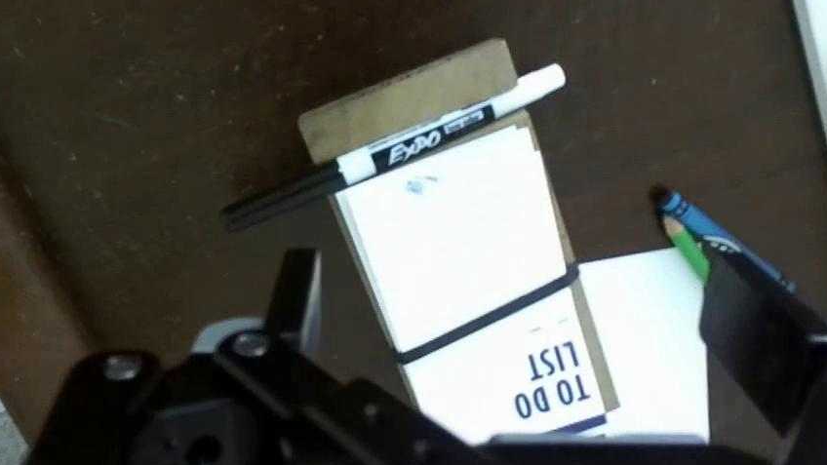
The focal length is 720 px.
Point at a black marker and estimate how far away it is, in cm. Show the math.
Pixel: (417, 146)
Opposite edges: (225, 225), (563, 77)
Size in pixels = √((563 − 225)² + (225 − 77)²) = 369 px
Real size ≈ 13.9 cm
Distance = focal length × real size ÷ size in pixels = 720 × 13.9 ÷ 369 = 27.1 cm
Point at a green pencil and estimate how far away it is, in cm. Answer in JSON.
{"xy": [687, 245], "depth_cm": 29.5}
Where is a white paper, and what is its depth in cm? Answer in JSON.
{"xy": [647, 342], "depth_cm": 31.0}
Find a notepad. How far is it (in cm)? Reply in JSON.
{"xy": [462, 237], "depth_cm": 27.0}
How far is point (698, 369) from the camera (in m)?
0.315
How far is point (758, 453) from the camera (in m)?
0.330
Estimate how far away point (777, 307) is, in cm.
13.1
